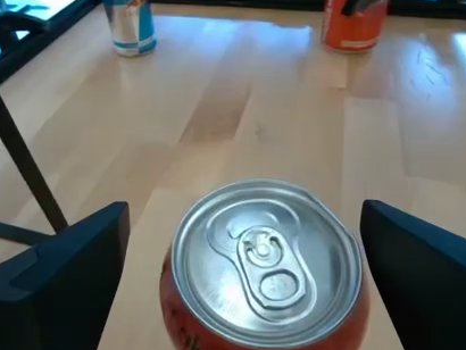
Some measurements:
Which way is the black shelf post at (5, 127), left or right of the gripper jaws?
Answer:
To bring the tool in line with the black shelf post at (5, 127), nudge it left.
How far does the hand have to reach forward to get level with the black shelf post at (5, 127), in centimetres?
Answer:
Along where the gripper points, the separation between its tips and the black shelf post at (5, 127) is 7.5 centimetres.
